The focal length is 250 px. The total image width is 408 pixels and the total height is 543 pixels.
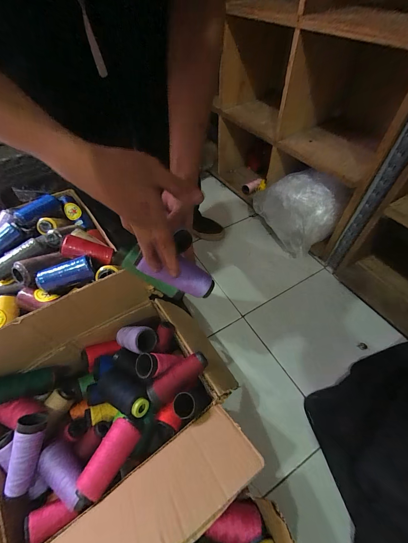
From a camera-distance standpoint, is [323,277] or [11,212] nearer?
[11,212]

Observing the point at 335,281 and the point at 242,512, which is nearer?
the point at 242,512

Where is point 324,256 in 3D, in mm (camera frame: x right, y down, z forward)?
(470, -59, 970)

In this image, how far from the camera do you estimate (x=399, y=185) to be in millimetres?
626

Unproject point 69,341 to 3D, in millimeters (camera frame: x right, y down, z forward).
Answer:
(-283, 147, 519)

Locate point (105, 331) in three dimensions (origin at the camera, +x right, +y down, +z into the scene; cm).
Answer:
(-22.2, 13.4, 55.7)

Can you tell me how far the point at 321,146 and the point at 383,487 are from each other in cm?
94.9

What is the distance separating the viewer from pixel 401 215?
2.137 feet

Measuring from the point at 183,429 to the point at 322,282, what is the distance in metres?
0.750

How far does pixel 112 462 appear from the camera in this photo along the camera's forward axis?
39.7 cm

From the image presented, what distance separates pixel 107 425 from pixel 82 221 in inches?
20.28

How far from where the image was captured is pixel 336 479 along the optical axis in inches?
23.08

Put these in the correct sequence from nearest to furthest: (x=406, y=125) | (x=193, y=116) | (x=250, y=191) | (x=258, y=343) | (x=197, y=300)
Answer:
(x=193, y=116)
(x=406, y=125)
(x=258, y=343)
(x=197, y=300)
(x=250, y=191)

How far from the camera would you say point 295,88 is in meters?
0.749

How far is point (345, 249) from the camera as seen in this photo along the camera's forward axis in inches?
34.38

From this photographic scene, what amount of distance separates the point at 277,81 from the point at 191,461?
1359 mm

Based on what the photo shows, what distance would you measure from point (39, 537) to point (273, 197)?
1.005 metres

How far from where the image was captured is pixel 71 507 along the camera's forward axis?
381 mm

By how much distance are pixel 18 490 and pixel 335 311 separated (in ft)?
3.011

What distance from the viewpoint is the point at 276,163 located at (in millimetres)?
951

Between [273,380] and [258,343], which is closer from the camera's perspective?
[273,380]

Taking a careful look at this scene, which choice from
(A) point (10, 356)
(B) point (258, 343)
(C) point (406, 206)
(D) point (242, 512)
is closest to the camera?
(D) point (242, 512)

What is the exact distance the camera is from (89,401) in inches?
19.84
